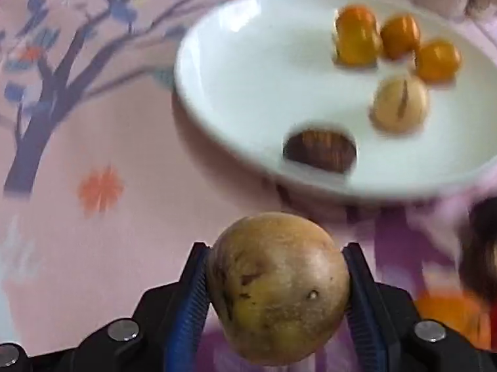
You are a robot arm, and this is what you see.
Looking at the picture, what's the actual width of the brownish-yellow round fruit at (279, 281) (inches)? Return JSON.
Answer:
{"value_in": 1.4}
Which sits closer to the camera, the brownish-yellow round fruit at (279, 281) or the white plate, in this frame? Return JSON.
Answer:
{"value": "brownish-yellow round fruit"}
